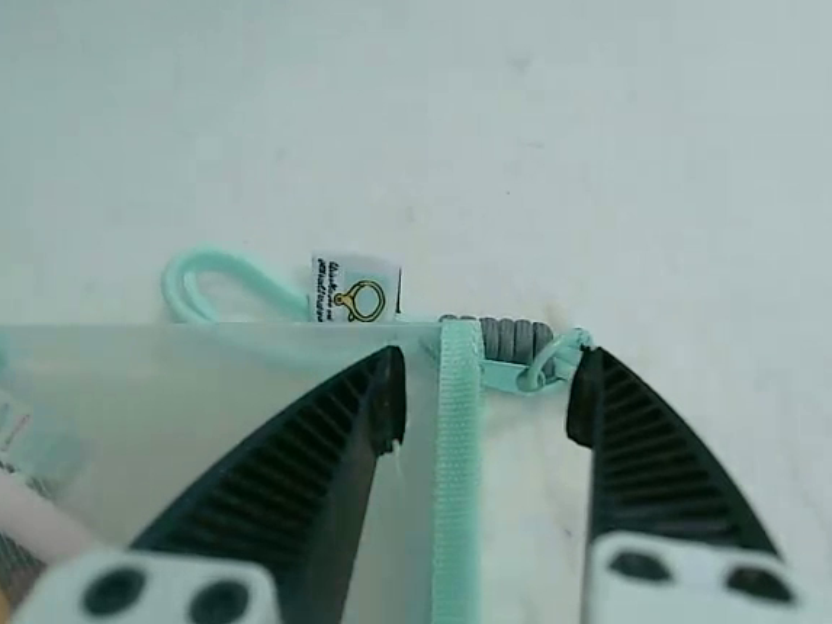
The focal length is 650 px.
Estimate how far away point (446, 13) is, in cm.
29.0
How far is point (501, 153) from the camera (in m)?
0.25
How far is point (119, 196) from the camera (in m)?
0.25
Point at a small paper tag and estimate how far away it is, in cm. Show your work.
Position in the image: (356, 286)
Edge pixels: (354, 321), (356, 254)
Size in pixels = sqrt((356 - 354)^2 + (321 - 254)^2) = 67 px
Actual size ≈ 2.1 cm
Distance from the camera = focal length * actual size / size in pixels = 650 * 2.1 / 67 = 20.4 cm
